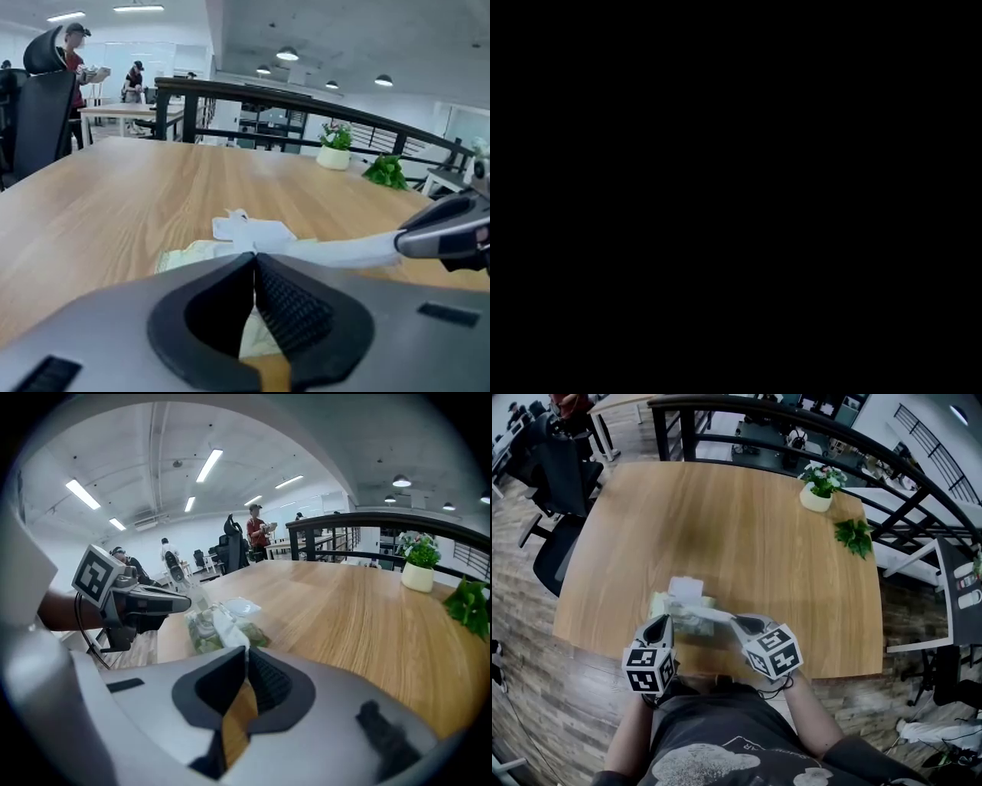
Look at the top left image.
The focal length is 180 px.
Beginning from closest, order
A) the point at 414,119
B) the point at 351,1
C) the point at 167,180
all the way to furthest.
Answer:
the point at 167,180 → the point at 351,1 → the point at 414,119

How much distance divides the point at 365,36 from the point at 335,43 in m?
0.908

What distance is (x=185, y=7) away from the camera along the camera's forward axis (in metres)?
2.908

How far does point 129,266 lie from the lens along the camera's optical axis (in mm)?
203

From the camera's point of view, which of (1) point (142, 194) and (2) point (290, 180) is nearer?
(1) point (142, 194)

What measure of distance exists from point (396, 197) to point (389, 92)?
5980 mm

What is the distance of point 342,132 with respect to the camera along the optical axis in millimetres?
607

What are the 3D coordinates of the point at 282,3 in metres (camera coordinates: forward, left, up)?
(2.508, -0.755, 3.914)

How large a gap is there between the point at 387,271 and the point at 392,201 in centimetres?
33.1

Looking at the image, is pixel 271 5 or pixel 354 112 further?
pixel 271 5

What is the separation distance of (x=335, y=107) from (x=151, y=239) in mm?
1021

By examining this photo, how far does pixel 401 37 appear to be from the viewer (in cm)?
244.4

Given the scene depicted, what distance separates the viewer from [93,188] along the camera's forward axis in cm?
32.2

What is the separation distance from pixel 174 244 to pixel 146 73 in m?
5.679

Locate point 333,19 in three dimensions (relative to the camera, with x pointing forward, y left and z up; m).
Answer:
(2.664, -1.966, 3.801)

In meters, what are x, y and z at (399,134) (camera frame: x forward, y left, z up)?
(1.008, -1.086, 0.392)

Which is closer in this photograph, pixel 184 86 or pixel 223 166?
pixel 223 166

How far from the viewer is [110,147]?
0.543m

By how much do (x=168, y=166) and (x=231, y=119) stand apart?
22.069 feet

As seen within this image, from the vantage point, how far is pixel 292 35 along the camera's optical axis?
3.661 metres

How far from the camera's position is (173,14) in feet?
9.891

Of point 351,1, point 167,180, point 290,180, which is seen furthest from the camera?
point 351,1

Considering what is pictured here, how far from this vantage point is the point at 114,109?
138.1cm
